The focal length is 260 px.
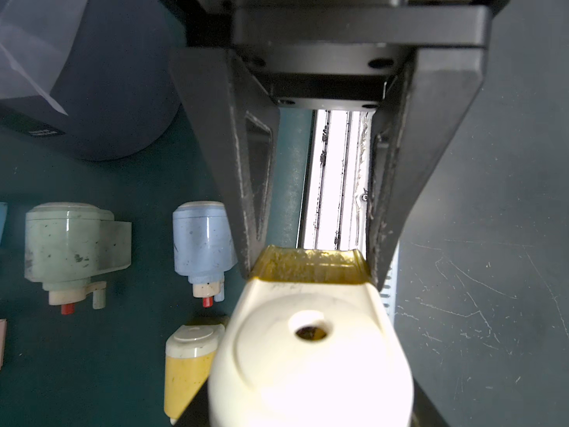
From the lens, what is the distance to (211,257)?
24.7 centimetres

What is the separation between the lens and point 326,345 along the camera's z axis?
0.196 ft

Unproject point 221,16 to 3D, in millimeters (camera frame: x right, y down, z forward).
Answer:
(-18, -53, 77)

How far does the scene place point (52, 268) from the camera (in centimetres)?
23.8

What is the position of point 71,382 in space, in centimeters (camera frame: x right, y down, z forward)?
(-23.3, 17.4, 31.1)

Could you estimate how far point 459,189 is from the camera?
13.58 inches

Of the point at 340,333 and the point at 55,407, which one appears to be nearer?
the point at 340,333

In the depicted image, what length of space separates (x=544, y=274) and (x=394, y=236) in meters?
0.423

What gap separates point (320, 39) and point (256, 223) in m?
0.062

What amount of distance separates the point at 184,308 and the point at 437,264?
32.5 centimetres

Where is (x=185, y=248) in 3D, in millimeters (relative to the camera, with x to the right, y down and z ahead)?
(-88, 29, 245)

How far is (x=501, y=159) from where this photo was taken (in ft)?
1.153

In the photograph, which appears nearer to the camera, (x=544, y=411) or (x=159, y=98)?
(x=159, y=98)

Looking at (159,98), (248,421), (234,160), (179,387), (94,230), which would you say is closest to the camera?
(248,421)

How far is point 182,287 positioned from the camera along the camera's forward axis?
32.4 centimetres

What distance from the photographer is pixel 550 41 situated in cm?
37.2

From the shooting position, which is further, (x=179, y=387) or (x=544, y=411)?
(x=544, y=411)

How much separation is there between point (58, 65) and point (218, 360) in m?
0.200

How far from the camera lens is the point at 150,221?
33.0 centimetres

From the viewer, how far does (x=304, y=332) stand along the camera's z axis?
67mm

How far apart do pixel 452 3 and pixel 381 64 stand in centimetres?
2.1

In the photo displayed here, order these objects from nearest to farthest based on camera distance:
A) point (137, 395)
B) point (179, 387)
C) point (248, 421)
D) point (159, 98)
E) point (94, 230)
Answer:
point (248, 421)
point (179, 387)
point (94, 230)
point (159, 98)
point (137, 395)

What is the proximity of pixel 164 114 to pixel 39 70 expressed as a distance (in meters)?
0.160
